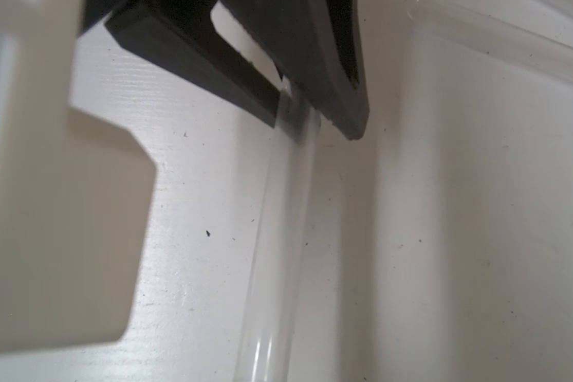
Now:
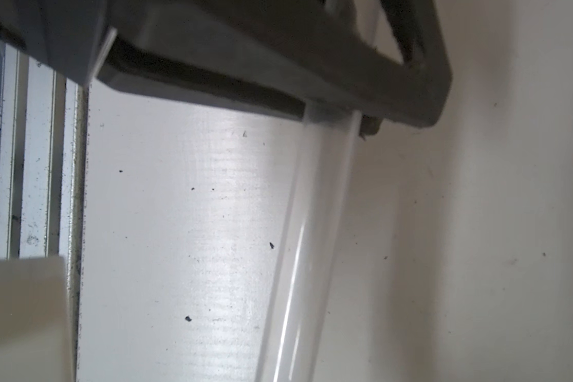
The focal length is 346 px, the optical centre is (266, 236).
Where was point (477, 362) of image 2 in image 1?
[377, 329]
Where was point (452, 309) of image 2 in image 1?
[358, 286]
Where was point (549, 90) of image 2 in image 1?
[420, 124]
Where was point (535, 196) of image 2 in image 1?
[413, 199]
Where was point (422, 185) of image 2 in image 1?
[334, 187]
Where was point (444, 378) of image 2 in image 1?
[352, 345]
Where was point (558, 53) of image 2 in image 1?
[425, 99]
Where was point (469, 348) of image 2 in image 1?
[371, 318]
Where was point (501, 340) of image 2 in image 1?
[394, 310]
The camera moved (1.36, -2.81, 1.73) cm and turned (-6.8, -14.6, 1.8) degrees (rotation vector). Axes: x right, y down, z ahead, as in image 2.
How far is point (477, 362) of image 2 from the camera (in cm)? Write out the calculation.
Same point in image 1: (377, 329)
Lens distortion: small, but non-square pixels can throw off triangulation
Estimated depth ≈ 14.9 cm
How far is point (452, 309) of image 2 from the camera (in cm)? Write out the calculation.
Same point in image 1: (358, 286)
Lens distortion: small
Corrected for the turn = (358, 286) rotated by (6.8, 14.6, -1.8) degrees = (461, 243)
Shift in y = 243 - 309 = -66 px
Pixels from centre = 243 - 236 = 7 px
Depth = (focal length * move down - pixels from centre * move ahead) / shift = (346 * (-2.81) - 7 * 1.73) / (-66) = (-972.26 - 12.11) / (-66) = -984.37 / (-66) = 14.9 cm
